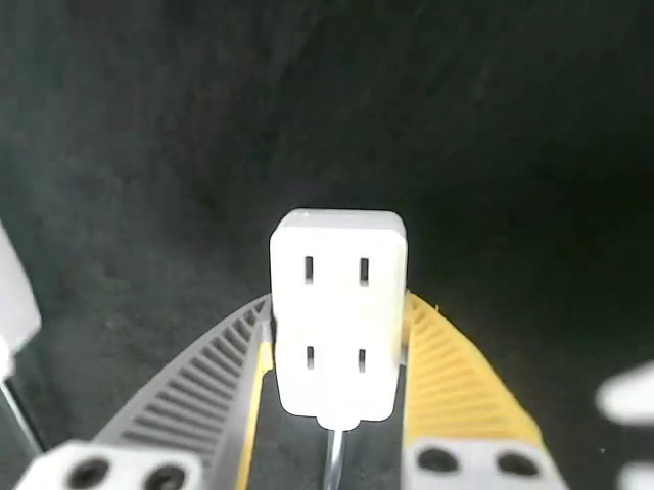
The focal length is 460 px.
What's the z-distance of the outlet block near x=339, y=282 from the camera? Answer in centimetres.

around 10.6 cm

Pick the farther one: the spot at x=422, y=49 or the spot at x=30, y=201.

the spot at x=30, y=201

Find the real distance, not the image one, between the spot at x=174, y=336 and the spot at x=422, y=49. Answer in centimetres.

around 10.3 cm

